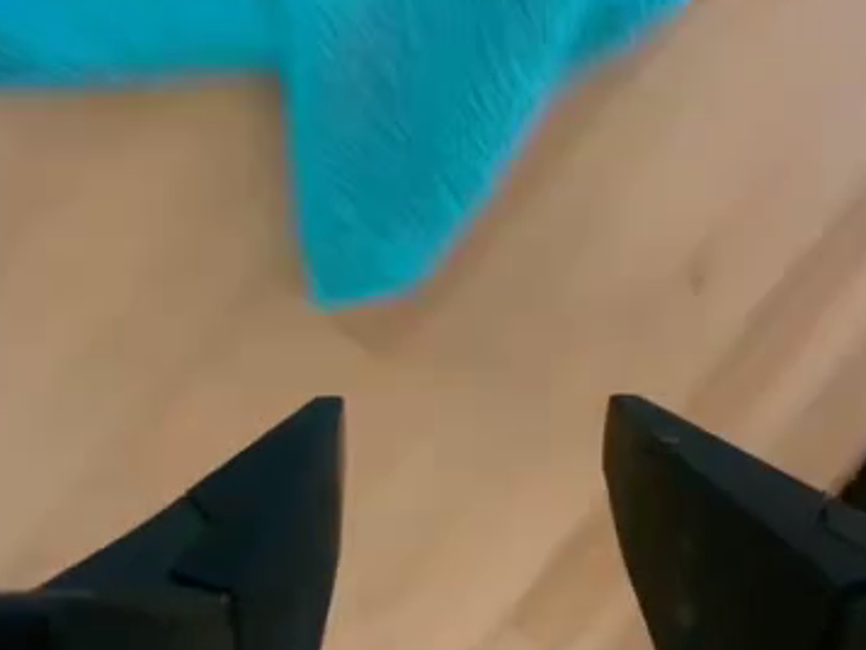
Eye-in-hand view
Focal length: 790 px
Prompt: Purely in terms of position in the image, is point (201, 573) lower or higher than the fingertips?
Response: lower

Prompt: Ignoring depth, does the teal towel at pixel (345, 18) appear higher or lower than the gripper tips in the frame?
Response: higher

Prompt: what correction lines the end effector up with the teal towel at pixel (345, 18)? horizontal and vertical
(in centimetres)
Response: left 2.4 and up 5.3

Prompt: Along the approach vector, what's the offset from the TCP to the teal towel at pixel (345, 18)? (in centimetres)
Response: 9.4

